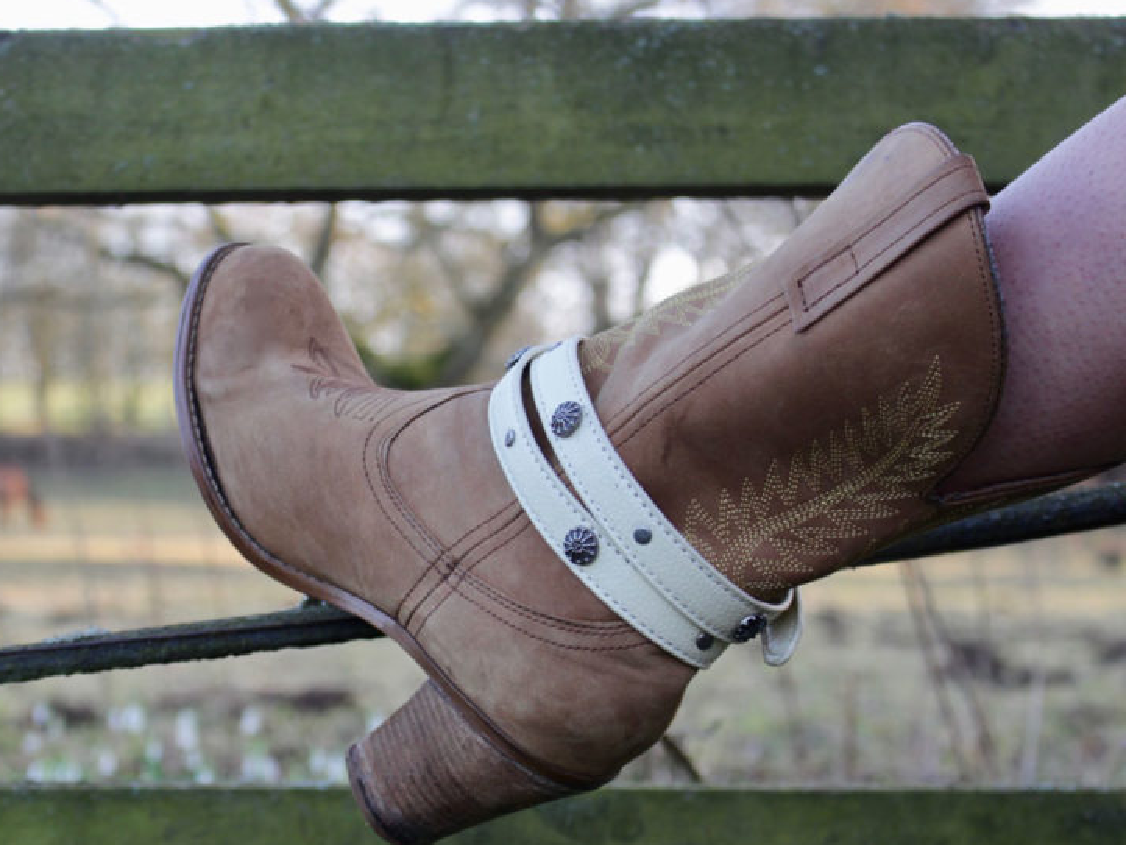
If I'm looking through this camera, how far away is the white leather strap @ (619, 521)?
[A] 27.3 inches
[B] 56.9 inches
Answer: A
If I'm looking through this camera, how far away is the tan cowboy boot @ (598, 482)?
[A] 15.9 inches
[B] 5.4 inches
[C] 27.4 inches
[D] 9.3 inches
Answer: C
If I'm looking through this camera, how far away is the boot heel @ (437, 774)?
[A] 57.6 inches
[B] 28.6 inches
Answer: B
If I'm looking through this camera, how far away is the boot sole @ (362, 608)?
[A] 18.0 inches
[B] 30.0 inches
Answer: B
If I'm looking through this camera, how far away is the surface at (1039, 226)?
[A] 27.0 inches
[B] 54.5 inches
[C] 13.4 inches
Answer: A
